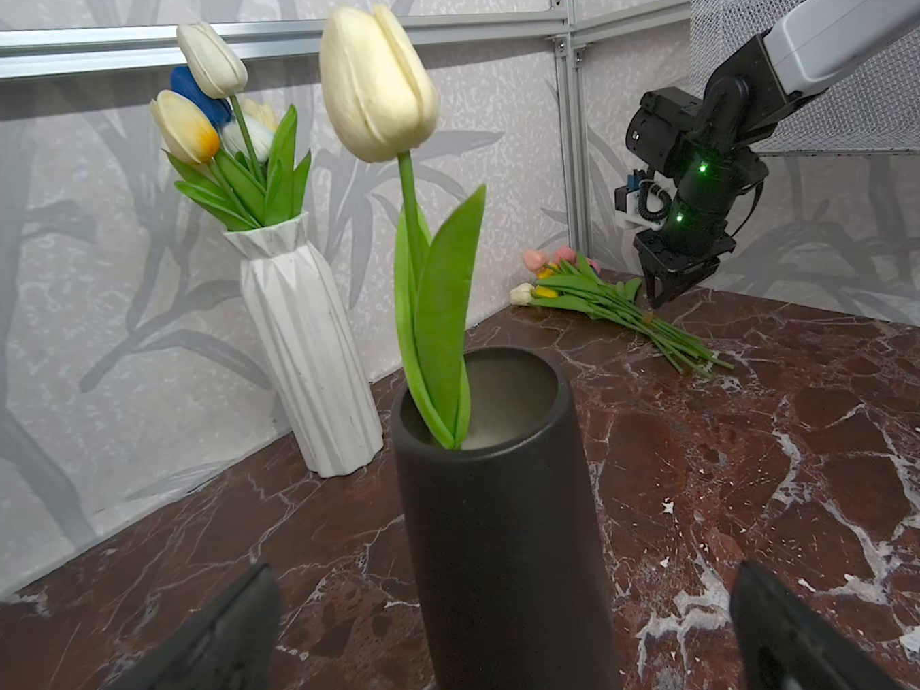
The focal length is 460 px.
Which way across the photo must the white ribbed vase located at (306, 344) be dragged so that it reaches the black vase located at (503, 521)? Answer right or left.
Right.
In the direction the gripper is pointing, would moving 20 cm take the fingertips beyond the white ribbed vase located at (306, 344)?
No.
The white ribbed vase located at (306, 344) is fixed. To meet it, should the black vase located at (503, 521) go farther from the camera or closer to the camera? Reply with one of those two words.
Farther.
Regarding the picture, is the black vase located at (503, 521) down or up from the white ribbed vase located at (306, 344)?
Down.
